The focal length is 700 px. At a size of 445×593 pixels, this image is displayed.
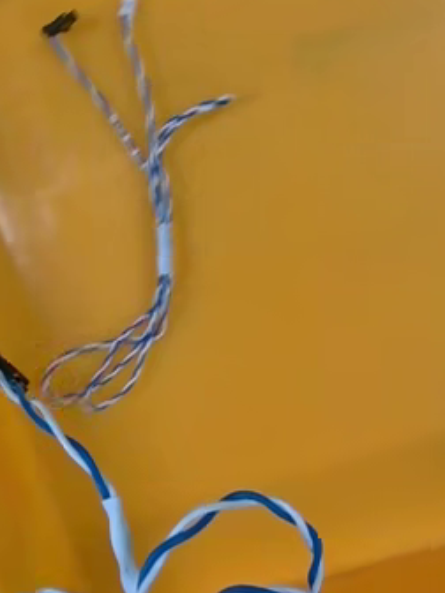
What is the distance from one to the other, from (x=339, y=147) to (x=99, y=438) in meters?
0.150

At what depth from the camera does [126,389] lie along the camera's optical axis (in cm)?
28.4

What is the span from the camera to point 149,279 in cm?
27.9

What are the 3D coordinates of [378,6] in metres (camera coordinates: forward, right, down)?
(0.263, 0.055, -0.102)

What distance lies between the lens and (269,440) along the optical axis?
286 millimetres

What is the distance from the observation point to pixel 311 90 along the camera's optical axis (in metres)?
0.268

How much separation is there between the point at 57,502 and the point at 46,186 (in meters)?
0.133

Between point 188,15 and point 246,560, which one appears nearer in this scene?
point 188,15

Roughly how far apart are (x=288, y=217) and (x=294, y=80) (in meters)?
0.050

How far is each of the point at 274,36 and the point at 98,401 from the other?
6.15 inches

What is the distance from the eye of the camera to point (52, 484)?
29.0cm

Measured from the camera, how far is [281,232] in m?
0.274

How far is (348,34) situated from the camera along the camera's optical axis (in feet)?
0.869

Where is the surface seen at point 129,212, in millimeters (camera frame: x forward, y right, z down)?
(276, -37, -32)

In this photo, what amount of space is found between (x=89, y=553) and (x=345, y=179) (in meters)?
0.189

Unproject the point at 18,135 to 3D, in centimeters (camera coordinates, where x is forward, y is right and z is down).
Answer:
(27.4, -8.0, -6.3)

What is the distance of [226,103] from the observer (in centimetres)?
26.9

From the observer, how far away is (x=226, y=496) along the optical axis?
0.290 meters

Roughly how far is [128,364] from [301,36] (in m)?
0.140

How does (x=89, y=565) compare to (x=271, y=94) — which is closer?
(x=271, y=94)
